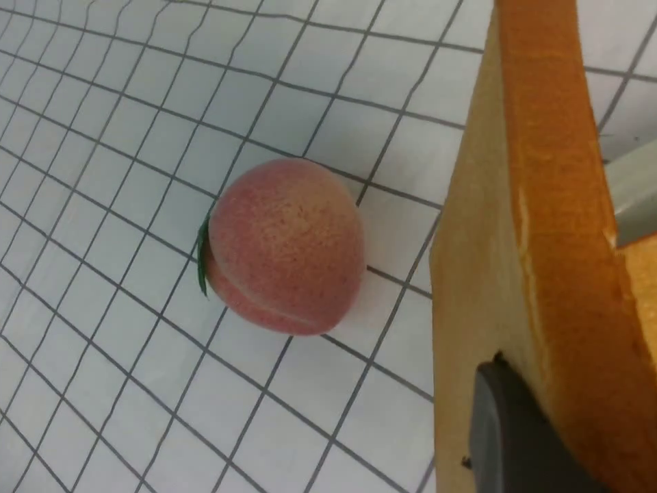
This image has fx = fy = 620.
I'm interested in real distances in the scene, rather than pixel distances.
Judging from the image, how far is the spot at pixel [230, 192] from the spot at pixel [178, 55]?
22.8 cm
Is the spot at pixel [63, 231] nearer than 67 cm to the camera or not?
Yes
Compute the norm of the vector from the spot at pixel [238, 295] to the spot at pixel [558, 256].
19.9 cm
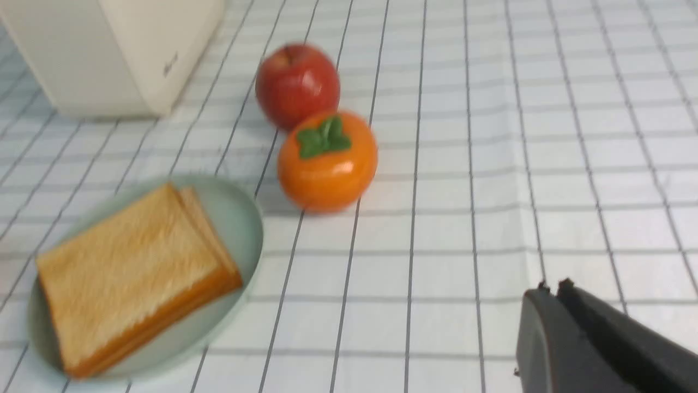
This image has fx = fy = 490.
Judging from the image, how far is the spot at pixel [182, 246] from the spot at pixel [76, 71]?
24.5 cm
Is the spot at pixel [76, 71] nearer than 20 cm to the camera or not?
No
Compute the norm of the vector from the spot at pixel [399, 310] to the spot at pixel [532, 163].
17.7 cm
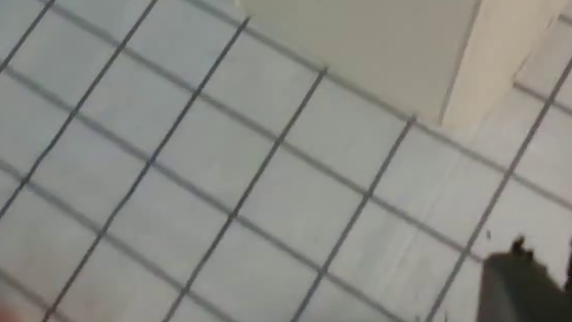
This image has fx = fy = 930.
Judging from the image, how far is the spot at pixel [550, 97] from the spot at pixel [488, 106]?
3.9 cm
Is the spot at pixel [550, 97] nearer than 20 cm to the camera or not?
No
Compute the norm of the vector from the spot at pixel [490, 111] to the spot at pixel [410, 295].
9.3 cm
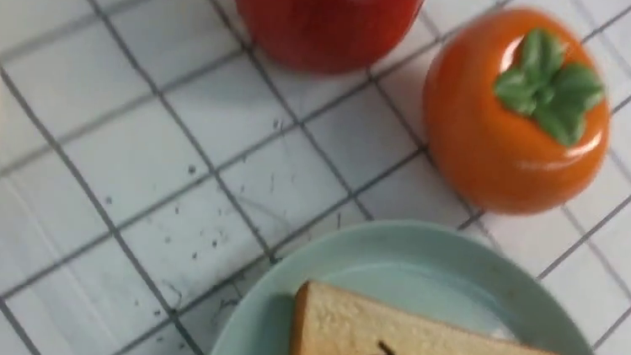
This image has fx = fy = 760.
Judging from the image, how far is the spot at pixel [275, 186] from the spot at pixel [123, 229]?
6.8 cm
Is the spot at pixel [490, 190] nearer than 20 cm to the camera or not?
No
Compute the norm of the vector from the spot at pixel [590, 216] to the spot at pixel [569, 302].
5.5 cm
